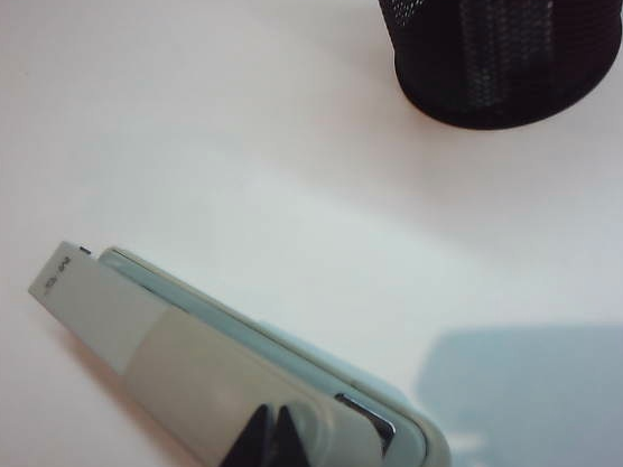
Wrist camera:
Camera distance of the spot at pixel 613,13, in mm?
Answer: Depth: 161 mm.
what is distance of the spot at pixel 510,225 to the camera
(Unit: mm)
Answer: It's about 162 mm away.
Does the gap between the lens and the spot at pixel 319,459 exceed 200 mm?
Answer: No
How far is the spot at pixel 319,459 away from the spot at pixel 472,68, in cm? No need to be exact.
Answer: ~13 cm
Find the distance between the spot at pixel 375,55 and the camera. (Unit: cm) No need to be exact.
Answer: The camera is 21 cm from the spot at pixel 375,55.
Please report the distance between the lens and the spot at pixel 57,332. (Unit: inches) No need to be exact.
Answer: Looks like 9 in.
